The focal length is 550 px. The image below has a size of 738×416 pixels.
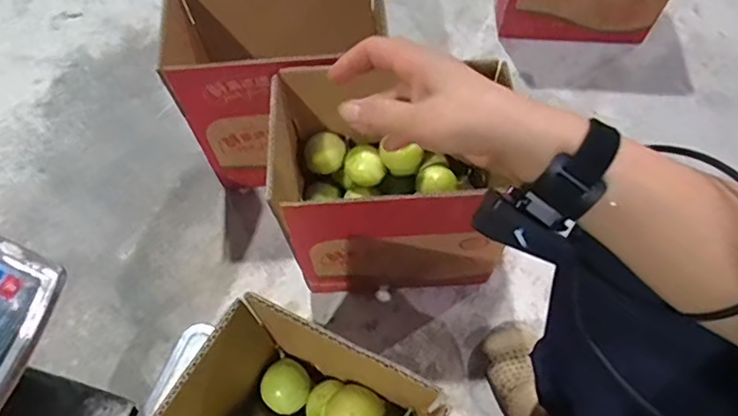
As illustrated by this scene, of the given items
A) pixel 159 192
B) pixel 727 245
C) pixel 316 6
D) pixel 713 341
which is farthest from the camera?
pixel 159 192

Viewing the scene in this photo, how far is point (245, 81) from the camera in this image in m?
0.662

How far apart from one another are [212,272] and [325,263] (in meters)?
0.224

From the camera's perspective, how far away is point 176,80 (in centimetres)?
65.7

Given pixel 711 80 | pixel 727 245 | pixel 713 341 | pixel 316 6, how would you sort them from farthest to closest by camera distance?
pixel 711 80 → pixel 316 6 → pixel 713 341 → pixel 727 245

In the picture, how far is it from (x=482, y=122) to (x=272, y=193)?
288 millimetres

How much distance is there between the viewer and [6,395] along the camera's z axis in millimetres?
477

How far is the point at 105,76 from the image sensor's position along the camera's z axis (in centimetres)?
101.2

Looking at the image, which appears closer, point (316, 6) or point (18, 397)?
point (18, 397)

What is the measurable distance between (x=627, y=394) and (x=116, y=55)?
101.1cm

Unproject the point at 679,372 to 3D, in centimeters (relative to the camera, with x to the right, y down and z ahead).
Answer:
(20.9, 11.1, 37.1)

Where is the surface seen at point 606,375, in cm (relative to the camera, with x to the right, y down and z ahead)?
(17.4, 12.3, 40.4)

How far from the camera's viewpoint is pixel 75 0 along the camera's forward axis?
109.7 centimetres

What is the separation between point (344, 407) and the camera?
49.9 centimetres

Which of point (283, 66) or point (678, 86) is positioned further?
point (678, 86)

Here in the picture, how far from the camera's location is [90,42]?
1.045m

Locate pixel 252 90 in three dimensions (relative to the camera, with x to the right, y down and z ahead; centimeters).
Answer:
(-14.3, -14.4, 67.5)

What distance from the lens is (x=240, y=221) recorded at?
0.882 metres

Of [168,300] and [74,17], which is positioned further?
[74,17]

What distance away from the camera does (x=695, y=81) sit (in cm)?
100.9

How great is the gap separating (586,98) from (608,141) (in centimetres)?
67.9

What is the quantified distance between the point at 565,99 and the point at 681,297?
26.95 inches

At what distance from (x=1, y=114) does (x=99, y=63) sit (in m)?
0.187
